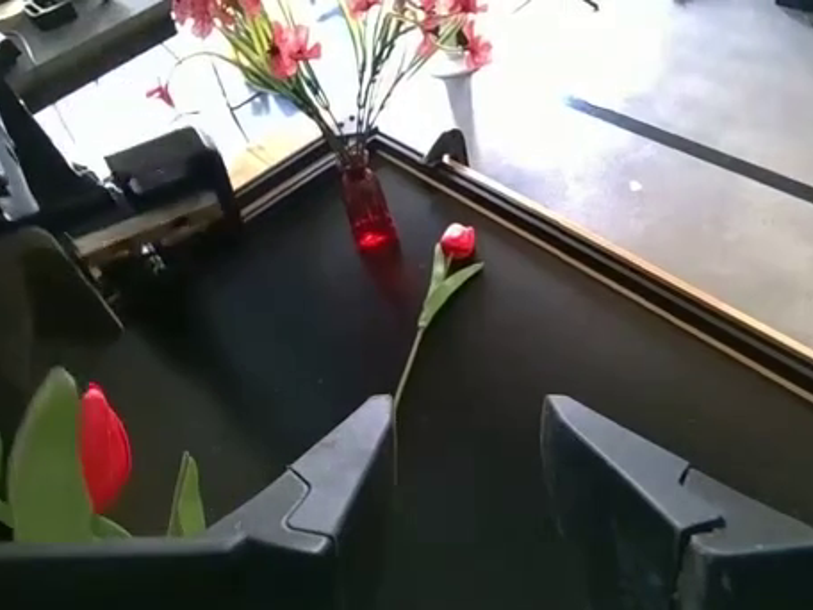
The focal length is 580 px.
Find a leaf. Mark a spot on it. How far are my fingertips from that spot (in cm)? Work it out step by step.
Where the fingertips would meet: at (484, 418), depth ~ 10.9 cm
Leaf: at (50, 502), depth ~ 15.0 cm
Ahead = object depth - fingertip depth = 15.0 - 10.9 = 4.1 cm
Right of the fingertips ~ -11.0 cm
Down from the fingertips ~ 2.9 cm
Distance = sqrt(ahead**2 + right**2 + down**2) = sqrt(4.1**2 + (-11.0)**2 + 2.9**2) = 12.1 cm
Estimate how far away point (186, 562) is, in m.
0.035
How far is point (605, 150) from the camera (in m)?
2.106
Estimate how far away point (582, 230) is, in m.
0.649
